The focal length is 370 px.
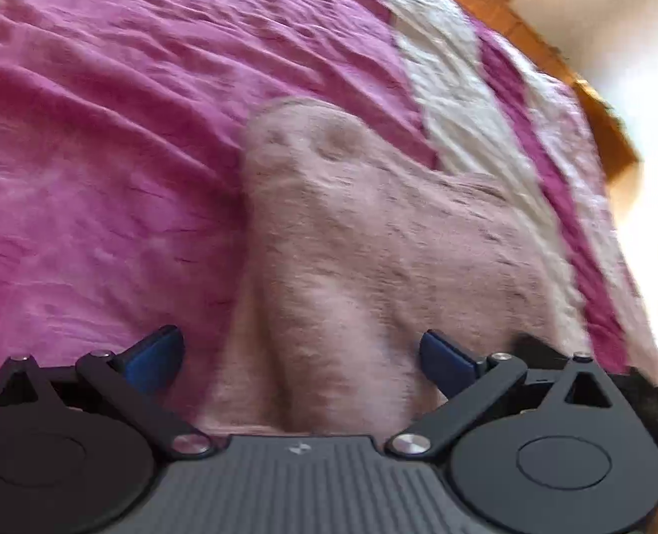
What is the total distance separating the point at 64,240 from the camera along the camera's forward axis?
0.126 meters

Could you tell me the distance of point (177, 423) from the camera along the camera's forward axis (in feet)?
0.214

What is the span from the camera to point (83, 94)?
156 mm

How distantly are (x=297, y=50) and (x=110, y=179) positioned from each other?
23.9 cm

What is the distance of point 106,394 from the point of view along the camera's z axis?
0.071 meters

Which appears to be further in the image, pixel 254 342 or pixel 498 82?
pixel 498 82

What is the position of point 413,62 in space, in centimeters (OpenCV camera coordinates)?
(13.4, -30.9, 50.1)

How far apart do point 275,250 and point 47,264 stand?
9.4 centimetres

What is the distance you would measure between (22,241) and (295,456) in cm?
13.7

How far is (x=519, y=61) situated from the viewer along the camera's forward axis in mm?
927

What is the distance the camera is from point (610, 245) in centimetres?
71.3

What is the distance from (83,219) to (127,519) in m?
0.136

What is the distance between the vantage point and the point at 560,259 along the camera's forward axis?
435 mm

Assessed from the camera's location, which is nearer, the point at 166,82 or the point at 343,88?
the point at 166,82

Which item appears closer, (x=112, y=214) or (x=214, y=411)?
(x=214, y=411)

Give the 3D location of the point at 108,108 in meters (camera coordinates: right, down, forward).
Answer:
(-0.117, -0.084, 0.161)

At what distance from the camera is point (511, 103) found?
2.496ft

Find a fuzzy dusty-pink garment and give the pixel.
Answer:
[352, 257]
